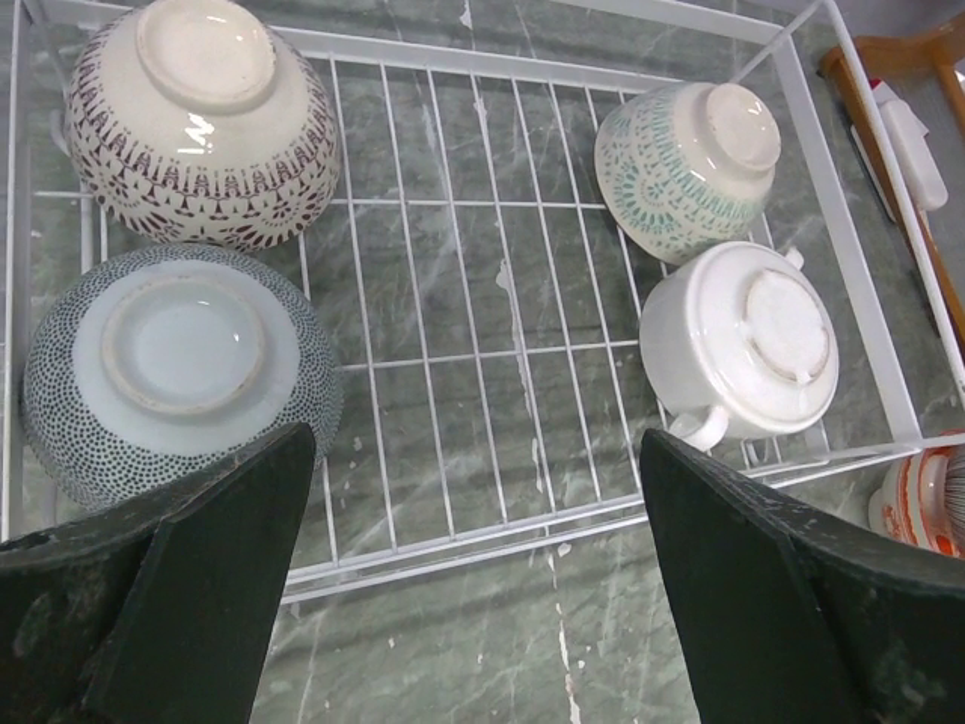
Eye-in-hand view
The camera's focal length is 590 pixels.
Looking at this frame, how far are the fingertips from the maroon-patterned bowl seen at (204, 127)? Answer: Close to 6.6 inches.
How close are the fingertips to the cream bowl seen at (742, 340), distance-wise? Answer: The cream bowl seen at (742, 340) is 7.6 inches away.
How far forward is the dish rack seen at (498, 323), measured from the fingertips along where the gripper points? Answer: Approx. 6.5 inches.
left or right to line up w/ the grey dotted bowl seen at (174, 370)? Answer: Left, that's it.
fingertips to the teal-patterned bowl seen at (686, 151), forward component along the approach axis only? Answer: About 8.2 inches.
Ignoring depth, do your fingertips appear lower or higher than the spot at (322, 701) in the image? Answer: The fingertips are higher in the image.
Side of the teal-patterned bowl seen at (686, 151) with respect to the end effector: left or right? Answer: It's right for the teal-patterned bowl seen at (686, 151).
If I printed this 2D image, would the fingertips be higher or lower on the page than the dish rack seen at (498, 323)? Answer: In the 2D image, the fingertips appear lower than the dish rack seen at (498, 323).
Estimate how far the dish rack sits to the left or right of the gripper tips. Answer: Something like 0.3 inches right.
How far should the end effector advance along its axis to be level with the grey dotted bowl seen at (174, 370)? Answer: The grey dotted bowl seen at (174, 370): 1.5 inches.
